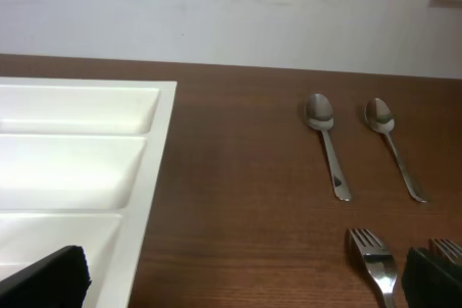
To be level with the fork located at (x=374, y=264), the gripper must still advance 131 mm.
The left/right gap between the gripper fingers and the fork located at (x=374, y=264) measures 107 mm to the right.
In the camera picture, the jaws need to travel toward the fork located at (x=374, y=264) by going down.
